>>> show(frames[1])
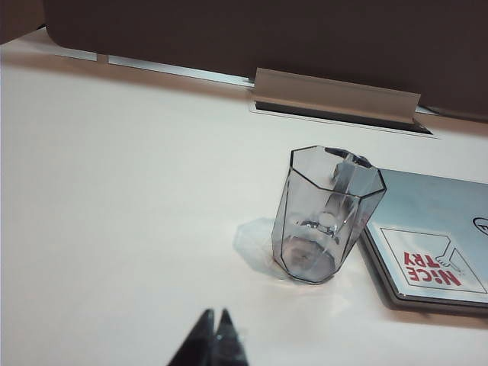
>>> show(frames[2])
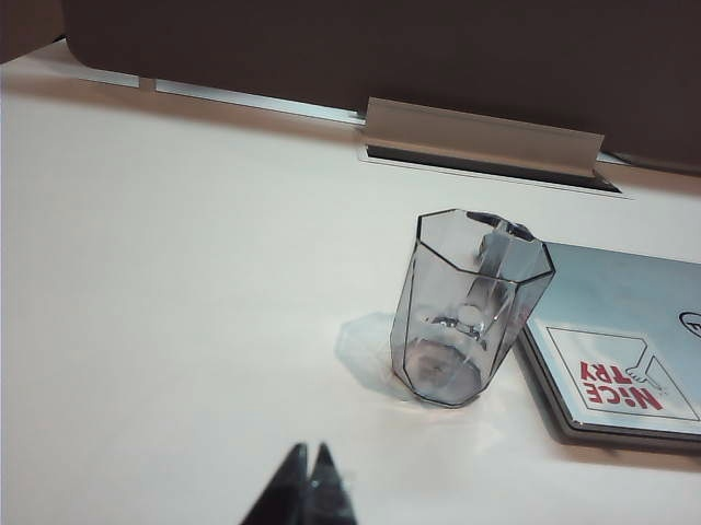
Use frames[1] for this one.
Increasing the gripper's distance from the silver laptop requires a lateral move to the left.
